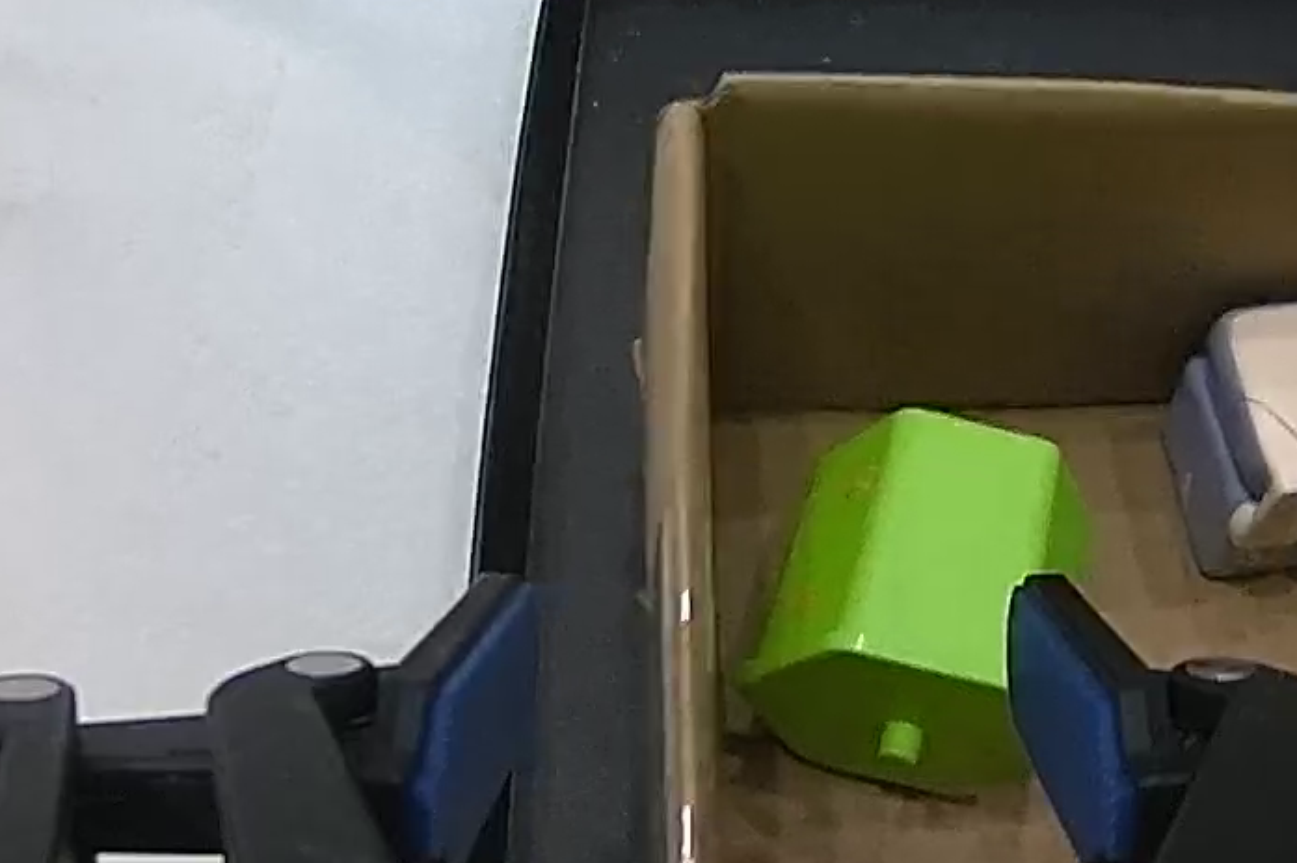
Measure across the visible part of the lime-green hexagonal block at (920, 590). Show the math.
True size: about 6.5 cm
Endpoints: (867, 779), (969, 421)
Size in the image = sqrt((969 - 867)^2 + (779 - 421)^2) = 372 px
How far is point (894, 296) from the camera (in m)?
0.26
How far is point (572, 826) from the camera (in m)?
0.25
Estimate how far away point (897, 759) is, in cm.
22.5
